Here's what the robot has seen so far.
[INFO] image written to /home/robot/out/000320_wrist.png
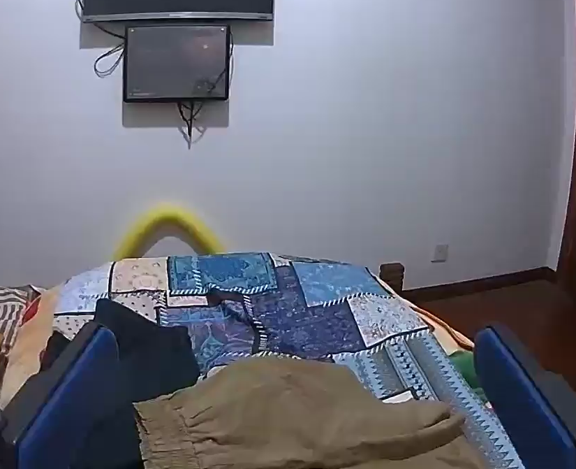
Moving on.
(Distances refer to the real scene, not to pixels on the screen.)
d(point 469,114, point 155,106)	142 centimetres
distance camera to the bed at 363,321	82 centimetres
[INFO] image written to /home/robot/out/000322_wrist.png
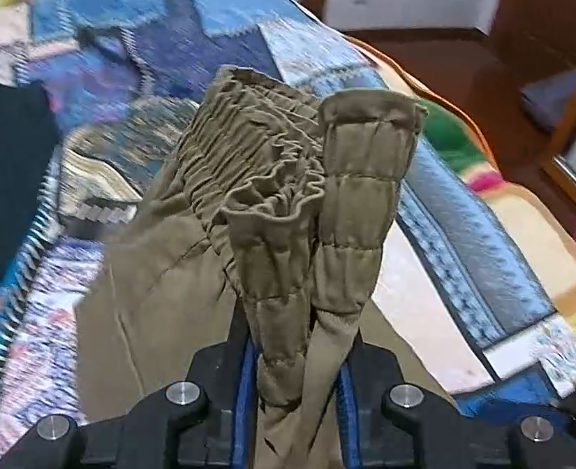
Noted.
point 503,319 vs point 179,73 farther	point 179,73
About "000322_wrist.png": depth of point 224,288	14 centimetres
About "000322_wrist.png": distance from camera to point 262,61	58 centimetres
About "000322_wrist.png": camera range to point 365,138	9 centimetres
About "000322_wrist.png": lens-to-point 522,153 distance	141 centimetres
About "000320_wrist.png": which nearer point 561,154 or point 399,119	point 399,119
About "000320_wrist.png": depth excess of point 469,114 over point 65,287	97 centimetres
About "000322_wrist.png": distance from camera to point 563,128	118 centimetres
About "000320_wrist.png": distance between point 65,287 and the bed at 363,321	67 centimetres
